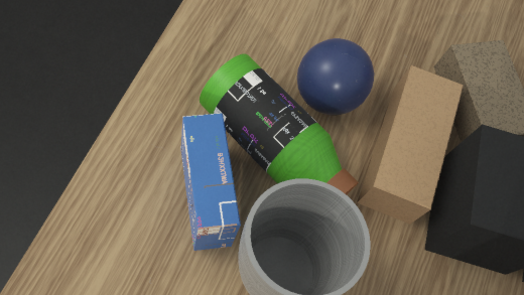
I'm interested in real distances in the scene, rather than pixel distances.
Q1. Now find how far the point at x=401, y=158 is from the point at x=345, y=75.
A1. ~6.7 centimetres

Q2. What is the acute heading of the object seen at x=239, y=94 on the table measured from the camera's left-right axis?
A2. ~46°

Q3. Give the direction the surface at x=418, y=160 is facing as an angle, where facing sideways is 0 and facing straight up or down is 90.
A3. ~90°

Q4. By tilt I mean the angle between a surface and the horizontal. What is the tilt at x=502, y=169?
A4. ~0°

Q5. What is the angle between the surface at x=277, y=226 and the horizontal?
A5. ~81°

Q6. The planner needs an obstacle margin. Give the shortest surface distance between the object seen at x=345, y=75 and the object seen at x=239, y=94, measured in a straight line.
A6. ~1.1 centimetres

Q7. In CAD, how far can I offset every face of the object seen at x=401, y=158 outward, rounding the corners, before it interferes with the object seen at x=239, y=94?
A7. ~0.9 centimetres

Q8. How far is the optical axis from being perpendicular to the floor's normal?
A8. ~63°

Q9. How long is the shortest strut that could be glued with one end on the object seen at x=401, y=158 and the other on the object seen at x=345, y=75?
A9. ~2.1 centimetres

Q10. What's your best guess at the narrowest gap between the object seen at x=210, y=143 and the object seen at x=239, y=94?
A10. ~0.6 centimetres

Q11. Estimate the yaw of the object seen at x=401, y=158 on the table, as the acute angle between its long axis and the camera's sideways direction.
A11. ~70°

